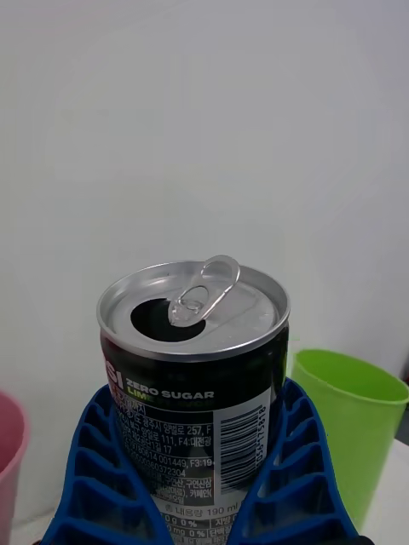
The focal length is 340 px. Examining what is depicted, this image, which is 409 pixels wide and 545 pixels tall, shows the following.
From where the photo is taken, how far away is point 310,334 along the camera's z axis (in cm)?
75.6

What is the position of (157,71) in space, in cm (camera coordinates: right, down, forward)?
(-5.2, -23.1, 37.8)

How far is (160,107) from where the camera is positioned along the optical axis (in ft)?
1.285

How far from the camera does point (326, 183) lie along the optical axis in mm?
643

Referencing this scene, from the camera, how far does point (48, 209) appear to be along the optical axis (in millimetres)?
342

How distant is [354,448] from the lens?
1.425ft

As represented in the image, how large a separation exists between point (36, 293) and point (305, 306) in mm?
533

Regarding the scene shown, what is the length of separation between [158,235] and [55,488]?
0.357m

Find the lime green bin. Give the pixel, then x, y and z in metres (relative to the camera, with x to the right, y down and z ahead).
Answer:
(349,425), at (0.189, 0.195, 0.429)

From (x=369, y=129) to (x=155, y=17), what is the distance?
513mm

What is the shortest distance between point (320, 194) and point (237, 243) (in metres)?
0.229

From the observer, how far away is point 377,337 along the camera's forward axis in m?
1.047

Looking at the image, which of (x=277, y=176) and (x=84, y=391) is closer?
(x=84, y=391)

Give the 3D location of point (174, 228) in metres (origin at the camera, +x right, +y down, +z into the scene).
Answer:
(-0.039, -0.061, 0.447)

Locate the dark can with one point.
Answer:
(195, 374)

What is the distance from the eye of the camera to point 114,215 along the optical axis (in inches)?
15.35

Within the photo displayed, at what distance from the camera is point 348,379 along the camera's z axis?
1.854ft

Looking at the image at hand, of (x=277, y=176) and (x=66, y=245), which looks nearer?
(x=66, y=245)

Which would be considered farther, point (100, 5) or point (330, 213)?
point (330, 213)
